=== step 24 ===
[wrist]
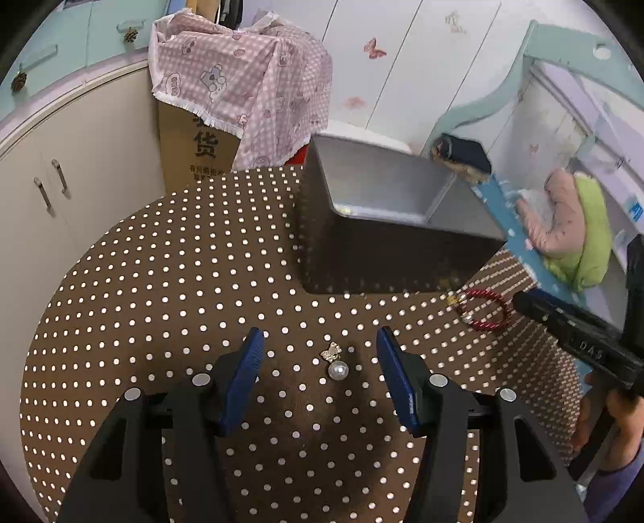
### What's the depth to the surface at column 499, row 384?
About 15.3 centimeters.

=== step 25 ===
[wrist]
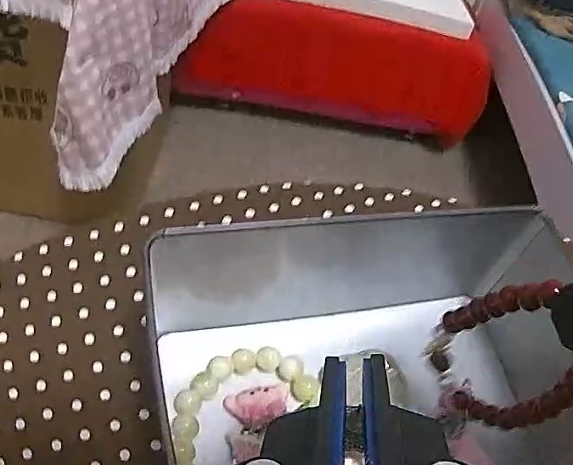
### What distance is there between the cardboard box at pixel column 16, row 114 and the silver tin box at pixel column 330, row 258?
About 87.4 centimeters.

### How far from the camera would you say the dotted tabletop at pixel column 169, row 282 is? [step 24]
About 14.2 centimeters.

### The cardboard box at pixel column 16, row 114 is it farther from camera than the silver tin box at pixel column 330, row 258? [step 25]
Yep.

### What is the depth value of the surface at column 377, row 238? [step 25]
About 17.2 centimeters.

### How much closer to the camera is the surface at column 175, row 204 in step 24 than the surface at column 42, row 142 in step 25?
71.7 centimeters.

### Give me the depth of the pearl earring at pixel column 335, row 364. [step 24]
About 13.4 centimeters.

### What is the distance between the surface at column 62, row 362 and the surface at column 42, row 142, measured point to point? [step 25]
About 83.3 centimeters.

